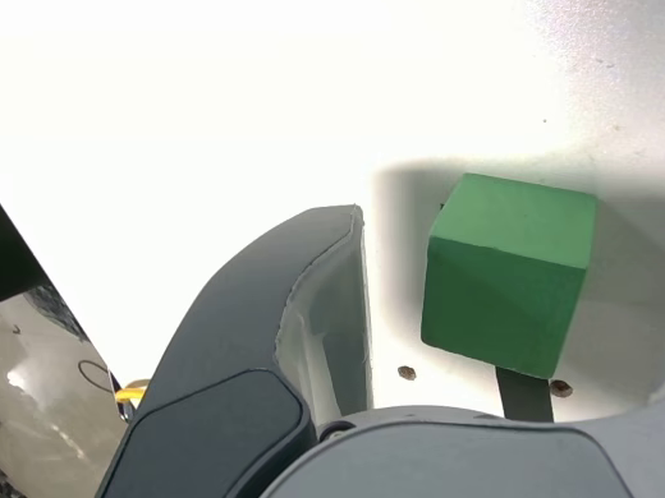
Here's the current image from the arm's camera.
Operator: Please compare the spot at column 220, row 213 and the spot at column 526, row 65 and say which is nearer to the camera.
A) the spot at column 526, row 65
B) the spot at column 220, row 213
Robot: A) the spot at column 526, row 65
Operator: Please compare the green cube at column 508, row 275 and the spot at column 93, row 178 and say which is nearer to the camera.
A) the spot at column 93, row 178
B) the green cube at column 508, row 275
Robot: B) the green cube at column 508, row 275
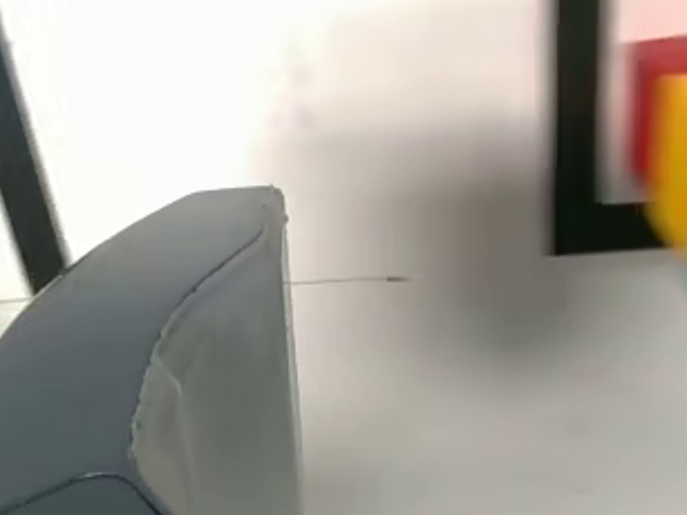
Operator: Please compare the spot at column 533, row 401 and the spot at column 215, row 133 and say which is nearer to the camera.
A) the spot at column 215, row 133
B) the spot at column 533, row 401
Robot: A) the spot at column 215, row 133
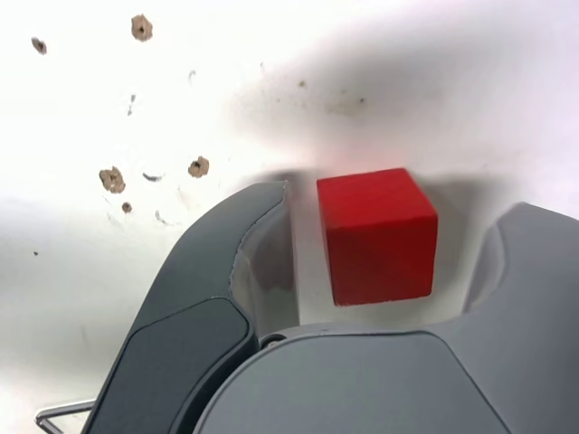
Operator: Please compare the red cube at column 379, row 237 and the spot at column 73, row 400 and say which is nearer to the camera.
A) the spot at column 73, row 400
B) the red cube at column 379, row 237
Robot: B) the red cube at column 379, row 237
